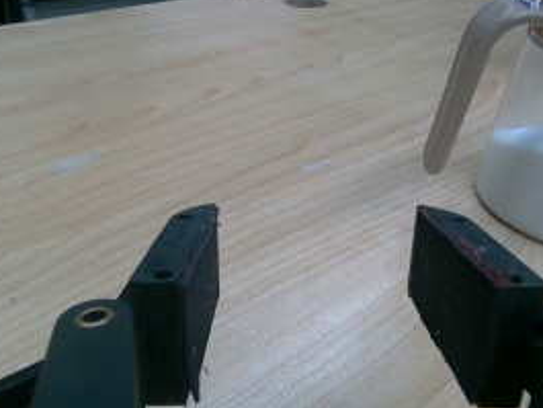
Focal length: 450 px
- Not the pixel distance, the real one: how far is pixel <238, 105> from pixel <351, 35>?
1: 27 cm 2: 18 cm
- 2
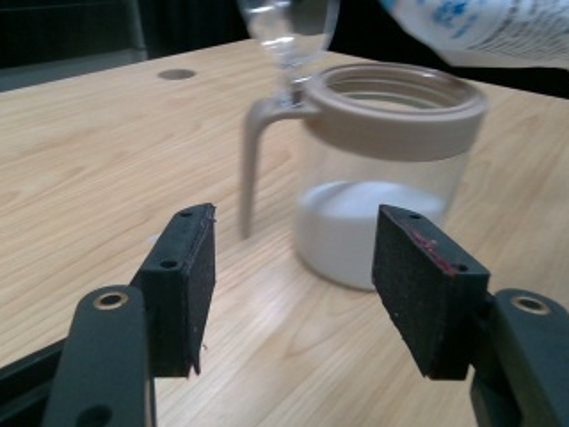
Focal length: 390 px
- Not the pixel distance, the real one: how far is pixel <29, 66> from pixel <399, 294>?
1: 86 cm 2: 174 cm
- 2
